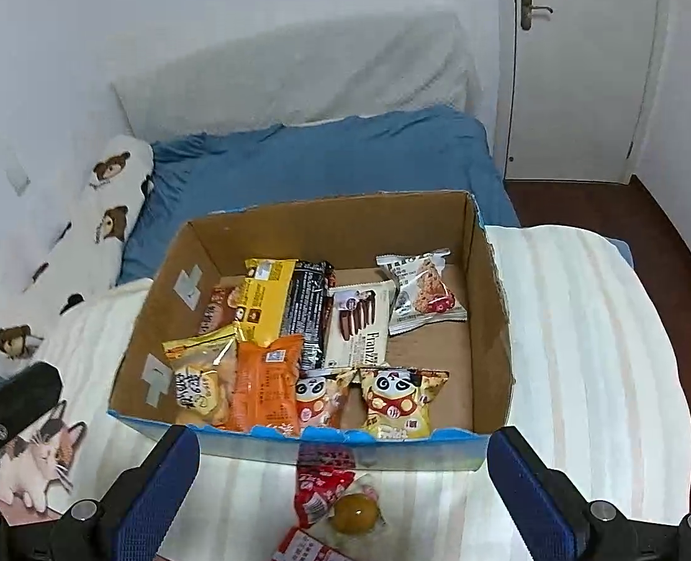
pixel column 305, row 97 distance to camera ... 59.5 inches
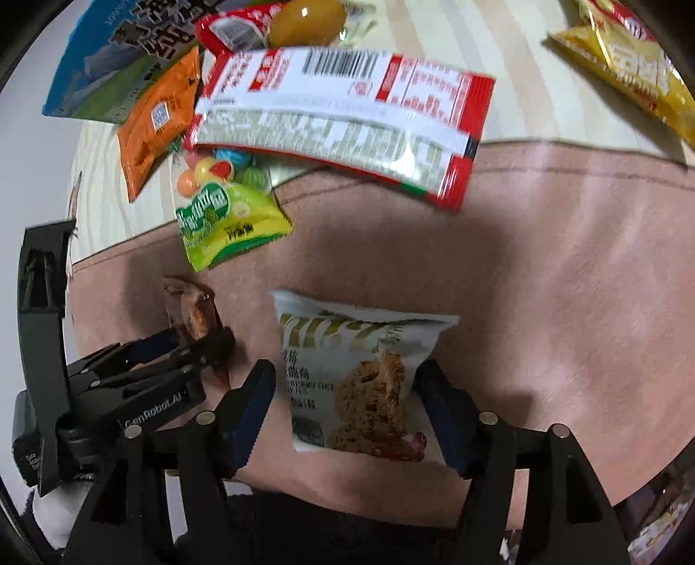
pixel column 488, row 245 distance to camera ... 3.6 inches
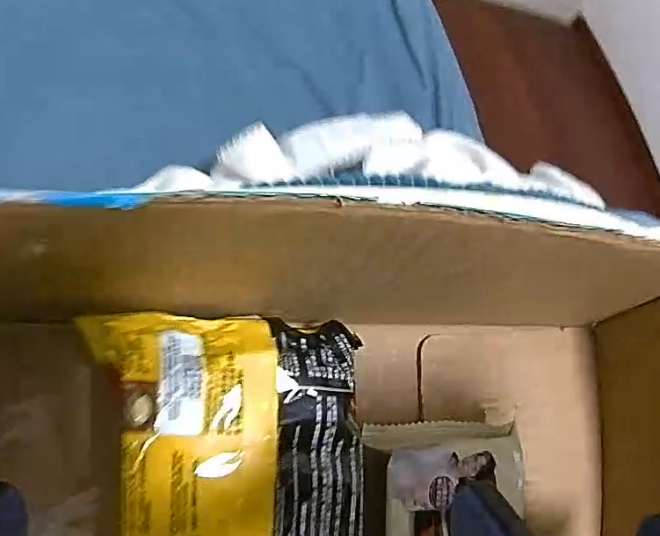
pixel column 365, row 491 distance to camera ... 8.1 inches
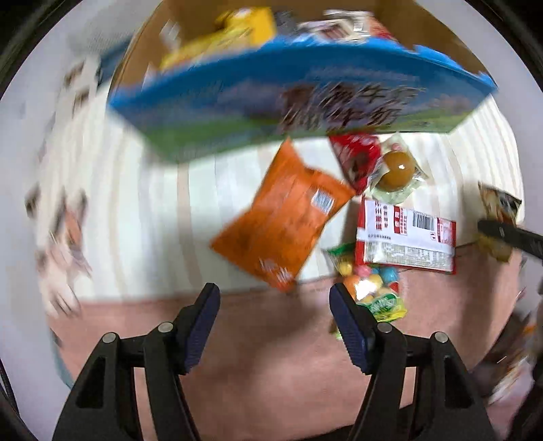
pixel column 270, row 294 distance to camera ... 7.7 inches
